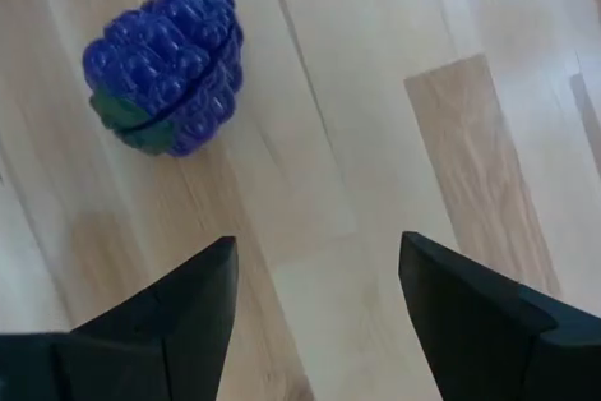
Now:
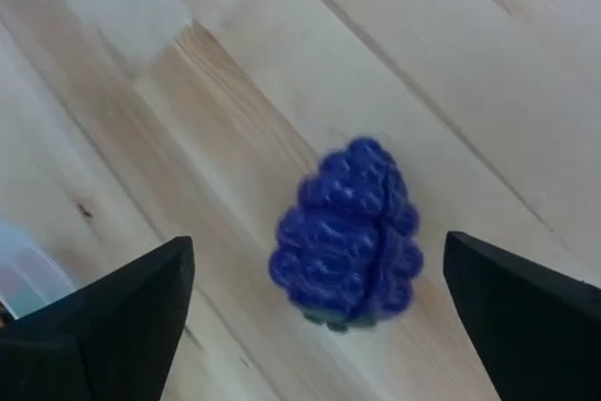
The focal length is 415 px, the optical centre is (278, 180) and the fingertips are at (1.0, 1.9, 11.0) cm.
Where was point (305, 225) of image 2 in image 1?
[143, 23]
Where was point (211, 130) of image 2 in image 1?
out of view
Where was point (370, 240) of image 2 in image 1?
[201, 62]
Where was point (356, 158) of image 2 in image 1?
[212, 0]
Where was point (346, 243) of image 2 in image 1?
[176, 54]
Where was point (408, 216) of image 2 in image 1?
[237, 71]
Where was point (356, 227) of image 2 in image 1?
[192, 46]
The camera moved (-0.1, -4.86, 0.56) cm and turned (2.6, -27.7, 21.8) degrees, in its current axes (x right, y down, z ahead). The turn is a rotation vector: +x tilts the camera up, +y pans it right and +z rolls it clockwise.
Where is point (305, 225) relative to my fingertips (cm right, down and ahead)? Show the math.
Match in image 1: (143, 23)
Lens distortion: small
Corrected for the turn = (143, 23) rotated by (-2.6, 27.7, -21.8) degrees = (303, 73)
Shift in y = 73 - 225 = -152 px
Pixels from centre = 73 - 180 = -107 px
Depth = (focal length * move down - pixels from centre * move ahead) / shift = (415 * (-4.86) - (-107) * 0.56) / (-152) = (-2016.9 - (-59.92)) / (-152) = -1956.98 / (-152) = 12.9 cm
Right of the camera = (x - centre x) * depth / focal length = (305 - 278) * 12.9 / 415 = 0.8 cm
Down from the camera = (y - centre y) * depth / focal length = (225 - 180) * 12.9 / 415 = 1.4 cm
Offset = (right, down, depth) - fingertips = (0.8, 1.4, 12.9) - (1.0, 1.9, 11.0) = (-0.2, -0.5, 1.9) cm
Between the fingers? no
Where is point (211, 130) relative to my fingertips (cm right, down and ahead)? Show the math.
Match in image 1: out of view, so can't triangulate
Estimated depth: about 18.5 cm
Right of the camera = (x - centre x) * depth / focal length = (211 - 278) * 18.5 / 415 = -3.0 cm
Down from the camera = (y - centre y) * depth / focal length = (130 - 180) * 18.5 / 415 = -2.2 cm
Offset = (right, down, depth) - fingertips = (-3.0, -2.2, 18.5) - (1.0, 1.9, 11.0) = (-4.0, -4.1, 7.5) cm
Between the fingers? no
